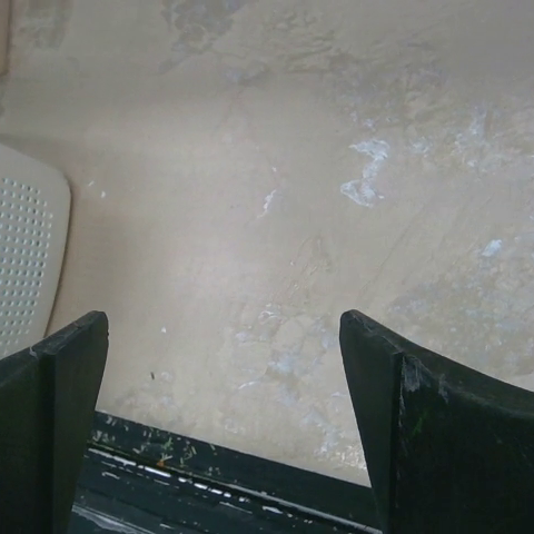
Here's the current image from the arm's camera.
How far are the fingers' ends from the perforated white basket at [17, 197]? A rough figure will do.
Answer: The perforated white basket at [17, 197] is 0.33 m away.
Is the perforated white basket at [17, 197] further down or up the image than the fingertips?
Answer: In the image, the perforated white basket at [17, 197] appears further up.
